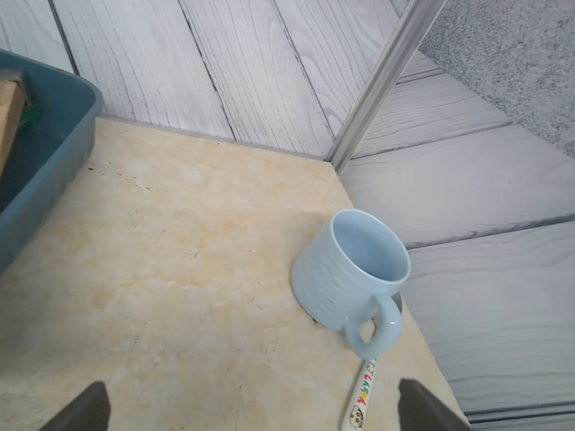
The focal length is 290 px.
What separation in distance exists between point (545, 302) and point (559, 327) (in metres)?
0.022

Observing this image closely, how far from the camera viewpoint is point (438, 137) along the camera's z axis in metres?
0.435

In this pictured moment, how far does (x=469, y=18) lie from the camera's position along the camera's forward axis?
412mm

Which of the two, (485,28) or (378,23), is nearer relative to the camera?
(485,28)

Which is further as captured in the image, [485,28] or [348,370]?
[485,28]

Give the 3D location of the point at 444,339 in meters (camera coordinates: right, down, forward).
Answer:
(0.200, 0.150, 0.402)

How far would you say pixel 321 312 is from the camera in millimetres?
305

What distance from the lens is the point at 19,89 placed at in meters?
0.277

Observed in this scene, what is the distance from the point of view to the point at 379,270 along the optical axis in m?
0.336

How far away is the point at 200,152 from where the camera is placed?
1.415ft

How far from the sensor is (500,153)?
14.45 inches

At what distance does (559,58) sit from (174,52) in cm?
44.2

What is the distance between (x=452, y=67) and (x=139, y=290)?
469mm

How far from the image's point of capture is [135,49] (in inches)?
15.18

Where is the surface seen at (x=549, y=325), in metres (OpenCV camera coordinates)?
(0.255, 0.101, 0.317)

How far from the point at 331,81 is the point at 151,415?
476 millimetres

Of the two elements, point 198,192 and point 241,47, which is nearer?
point 198,192

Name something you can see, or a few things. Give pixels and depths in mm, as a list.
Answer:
- white spoon [361, 399]: 271 mm
- light blue mug [351, 276]: 273 mm
- box [48, 168]: 217 mm
